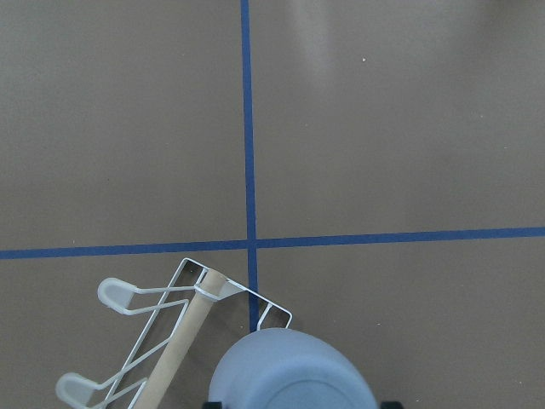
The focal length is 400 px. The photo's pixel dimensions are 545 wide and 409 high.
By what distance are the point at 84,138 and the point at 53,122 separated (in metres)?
0.046

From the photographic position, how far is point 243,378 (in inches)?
7.48

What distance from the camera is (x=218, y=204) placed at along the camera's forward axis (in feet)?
1.454

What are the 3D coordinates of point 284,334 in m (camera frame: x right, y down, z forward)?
(0.007, 0.072, 0.223)

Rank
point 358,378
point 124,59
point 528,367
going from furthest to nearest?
point 124,59 → point 528,367 → point 358,378

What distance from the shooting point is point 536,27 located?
18.05 inches

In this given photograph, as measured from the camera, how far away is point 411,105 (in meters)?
0.451

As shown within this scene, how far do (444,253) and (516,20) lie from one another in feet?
0.957

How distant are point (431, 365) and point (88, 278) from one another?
14.77 inches

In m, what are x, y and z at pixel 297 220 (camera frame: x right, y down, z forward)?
(0.028, 0.015, 0.435)

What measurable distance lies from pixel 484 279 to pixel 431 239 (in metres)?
0.067

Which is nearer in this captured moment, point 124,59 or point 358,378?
point 358,378

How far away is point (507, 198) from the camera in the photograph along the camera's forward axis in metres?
0.427

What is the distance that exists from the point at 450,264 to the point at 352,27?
0.967ft

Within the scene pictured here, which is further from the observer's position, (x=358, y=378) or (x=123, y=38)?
(x=123, y=38)

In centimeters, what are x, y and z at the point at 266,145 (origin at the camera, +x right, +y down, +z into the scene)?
(-0.7, -7.0, 45.2)

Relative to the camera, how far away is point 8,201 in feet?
1.500

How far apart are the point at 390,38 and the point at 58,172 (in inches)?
16.52

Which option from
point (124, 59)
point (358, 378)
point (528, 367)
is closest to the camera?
point (358, 378)

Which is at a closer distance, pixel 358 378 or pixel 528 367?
pixel 358 378

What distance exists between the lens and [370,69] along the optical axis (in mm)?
461

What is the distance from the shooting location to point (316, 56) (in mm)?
467

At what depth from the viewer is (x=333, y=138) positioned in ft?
1.473
